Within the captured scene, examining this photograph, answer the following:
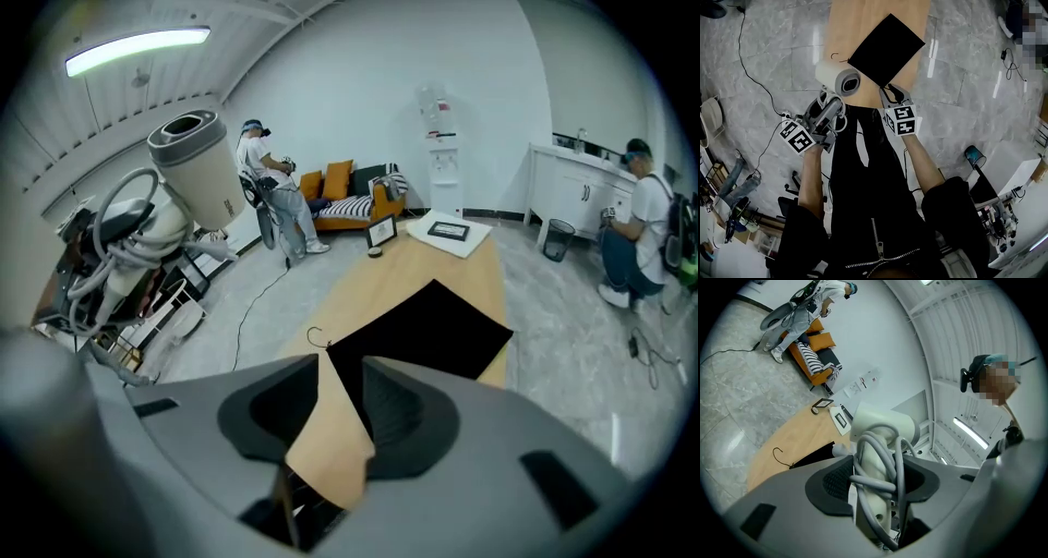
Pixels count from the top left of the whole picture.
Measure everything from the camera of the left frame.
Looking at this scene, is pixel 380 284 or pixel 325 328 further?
pixel 380 284

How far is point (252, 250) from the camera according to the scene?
2.719 m

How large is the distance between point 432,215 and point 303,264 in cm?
131.2

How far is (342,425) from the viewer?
237 millimetres

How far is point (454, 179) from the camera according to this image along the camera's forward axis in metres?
1.090

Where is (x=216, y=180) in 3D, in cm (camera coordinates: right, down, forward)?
(-11.3, -9.0, 11.4)

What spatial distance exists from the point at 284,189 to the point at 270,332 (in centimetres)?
121.6

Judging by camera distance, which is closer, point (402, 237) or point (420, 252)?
point (420, 252)

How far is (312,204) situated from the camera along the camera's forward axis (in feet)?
5.668

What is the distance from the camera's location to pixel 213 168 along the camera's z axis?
0.103 m

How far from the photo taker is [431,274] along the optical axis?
0.445m

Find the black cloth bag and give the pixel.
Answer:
(426, 328)

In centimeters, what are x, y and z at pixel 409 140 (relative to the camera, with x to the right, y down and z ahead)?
(67.4, -136.0, 126.6)

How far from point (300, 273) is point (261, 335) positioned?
0.679 meters

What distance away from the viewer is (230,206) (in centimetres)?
14.9

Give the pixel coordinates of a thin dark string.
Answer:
[308,335]

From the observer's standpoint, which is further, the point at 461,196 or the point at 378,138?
the point at 378,138

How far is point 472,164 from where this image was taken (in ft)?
3.613

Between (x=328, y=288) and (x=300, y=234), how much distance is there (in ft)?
2.487
